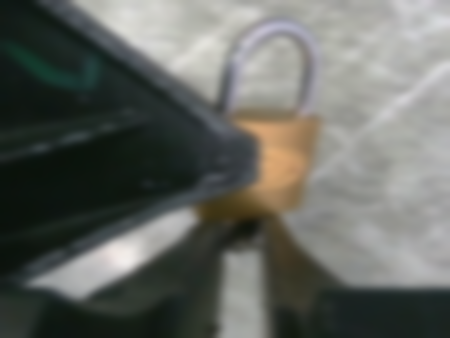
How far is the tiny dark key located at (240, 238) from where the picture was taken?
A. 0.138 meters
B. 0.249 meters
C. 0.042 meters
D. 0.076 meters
A

